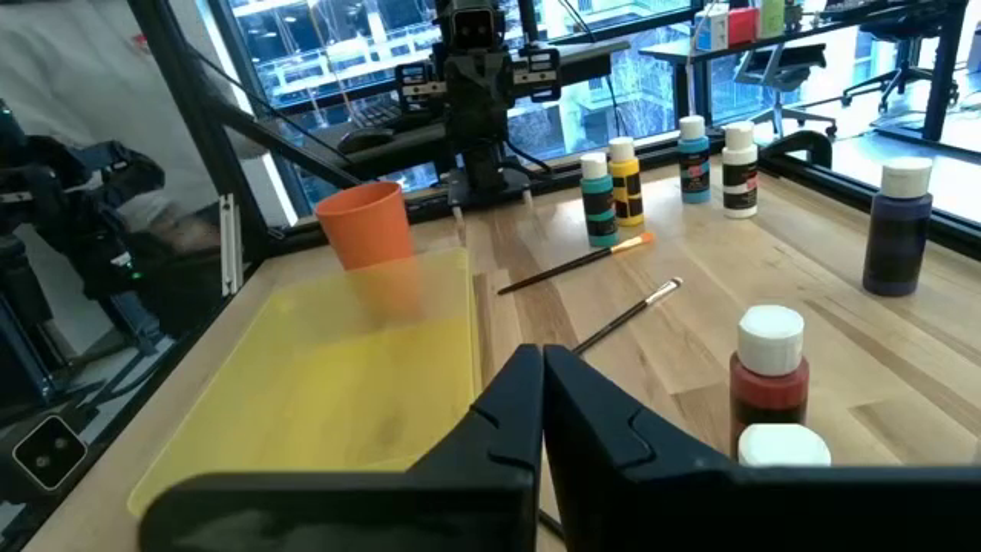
(1) How long is it, the paint bottle seen at (905,201)?
Options: 164 mm | 104 mm
Solution: 104 mm
(2) Distance of the paintbrush seen at (646,238) from the lens?
Options: 267 mm | 552 mm
Solution: 552 mm
(3) Depth-wise, the yellow tray or the paint bottle seen at (905,201): which comes first?
Options: the paint bottle | the yellow tray
Solution: the paint bottle
